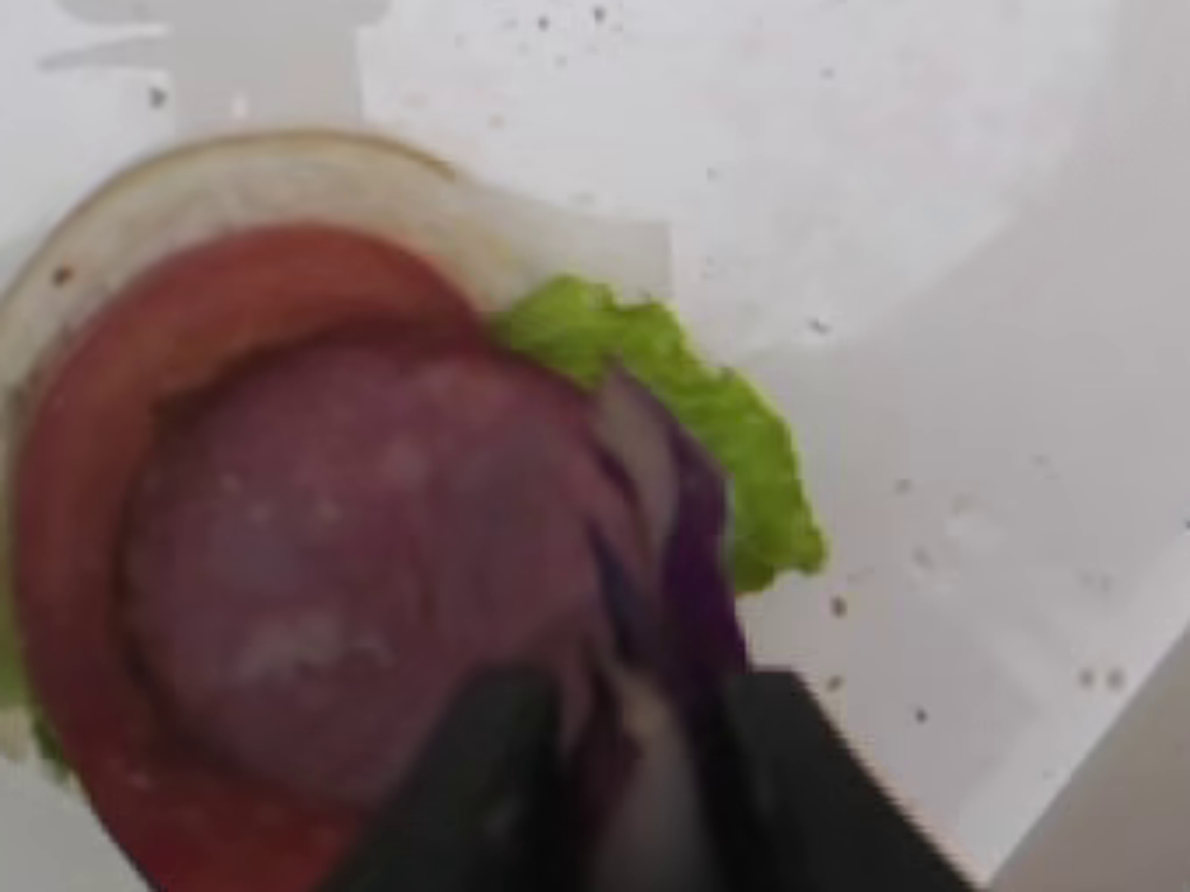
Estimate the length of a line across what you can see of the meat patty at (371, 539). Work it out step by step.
Real size ≈ 5.2 cm
Edge pixels: (165, 695), (570, 390)
Apparent size = √((570 - 165)² + (695 - 390)²) = 507 px
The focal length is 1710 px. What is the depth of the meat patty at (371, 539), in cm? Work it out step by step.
Distance = focal length · real size / apparent size = 1710 · 5.2 / 507 = 17.5 cm
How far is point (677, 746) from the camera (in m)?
0.106
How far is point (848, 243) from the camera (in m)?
0.218
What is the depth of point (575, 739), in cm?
11.0
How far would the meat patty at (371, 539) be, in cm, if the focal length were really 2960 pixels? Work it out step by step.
Distance = focal length · real size / apparent size = 2960 · 5.2 / 507 = 30.4 cm
